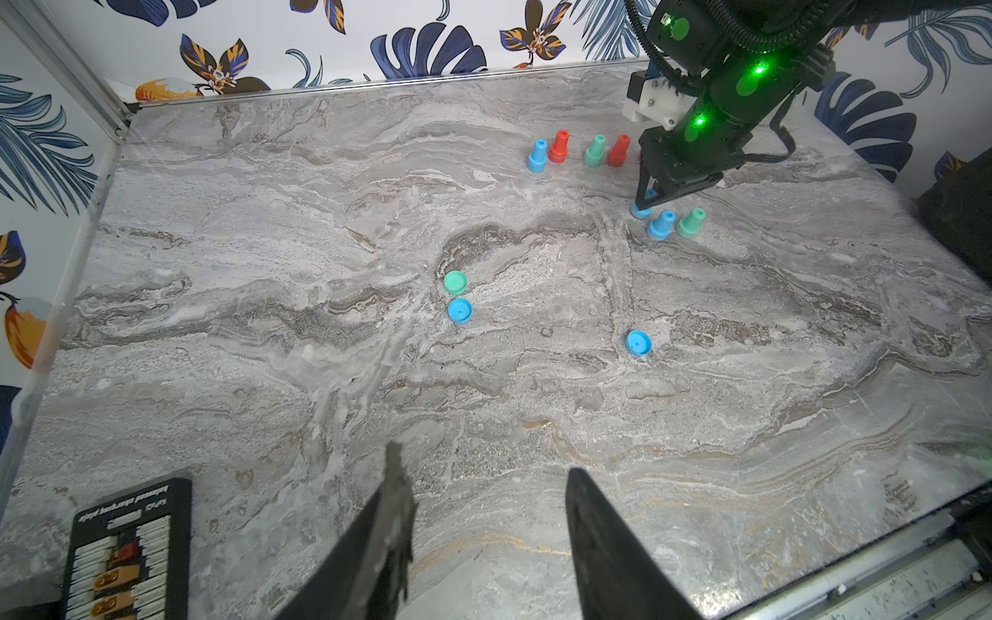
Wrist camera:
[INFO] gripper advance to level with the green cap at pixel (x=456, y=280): 29.9 cm
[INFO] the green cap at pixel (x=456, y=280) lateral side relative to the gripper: left
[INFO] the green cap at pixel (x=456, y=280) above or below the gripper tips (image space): above
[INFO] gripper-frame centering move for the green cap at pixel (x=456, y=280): 3.7 cm to the left, then 8.1 cm down
